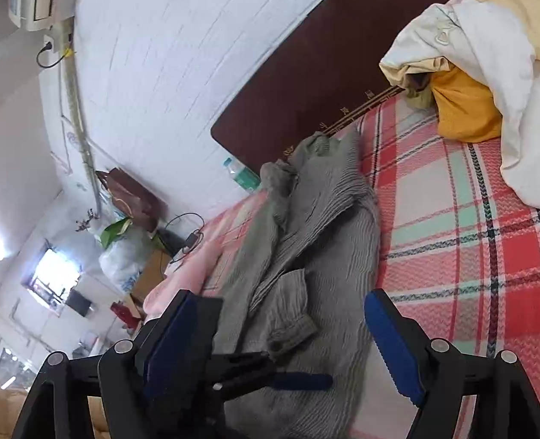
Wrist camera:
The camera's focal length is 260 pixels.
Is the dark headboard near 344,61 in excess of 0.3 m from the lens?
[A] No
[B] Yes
[B]
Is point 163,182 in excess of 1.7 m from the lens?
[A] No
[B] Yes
[A]
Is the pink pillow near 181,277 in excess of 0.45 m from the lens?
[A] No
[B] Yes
[B]
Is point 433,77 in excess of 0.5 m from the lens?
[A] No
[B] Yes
[A]
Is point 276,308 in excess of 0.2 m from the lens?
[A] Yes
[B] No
[A]
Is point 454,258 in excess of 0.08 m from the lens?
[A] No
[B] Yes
[B]
